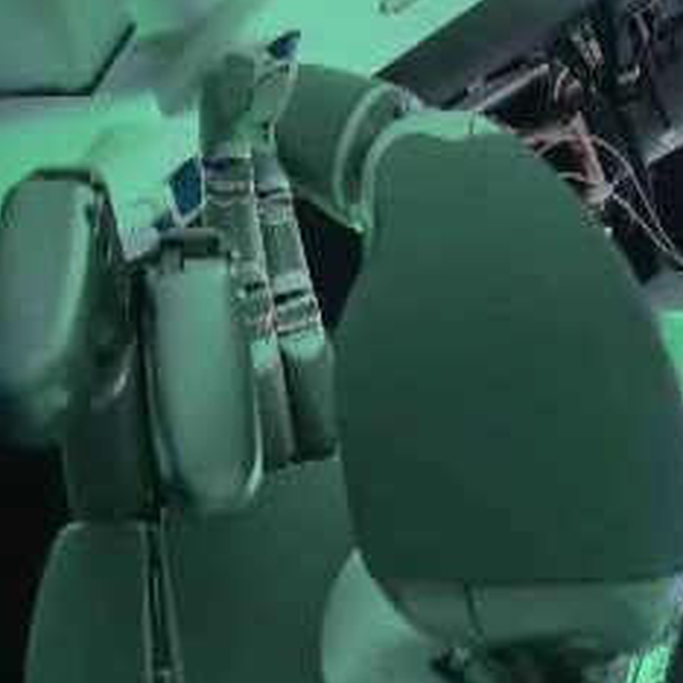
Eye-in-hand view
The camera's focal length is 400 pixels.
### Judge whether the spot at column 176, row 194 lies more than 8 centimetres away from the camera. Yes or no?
Yes.

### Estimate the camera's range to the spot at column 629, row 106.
42.7 centimetres.

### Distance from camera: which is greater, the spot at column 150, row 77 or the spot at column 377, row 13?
The spot at column 377, row 13.

